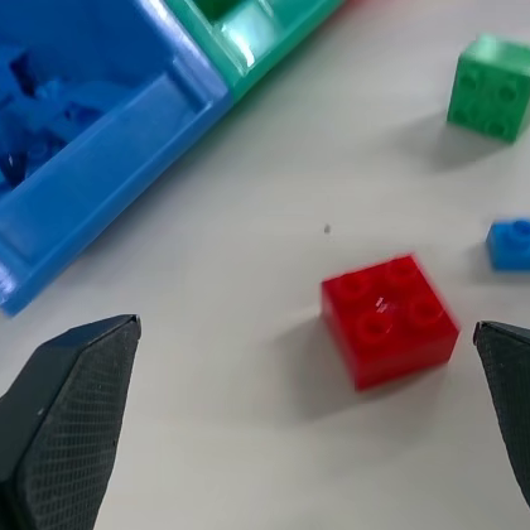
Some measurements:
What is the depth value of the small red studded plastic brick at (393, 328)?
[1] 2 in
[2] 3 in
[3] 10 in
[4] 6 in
[4]
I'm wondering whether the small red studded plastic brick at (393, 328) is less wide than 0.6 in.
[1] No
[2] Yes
[1]
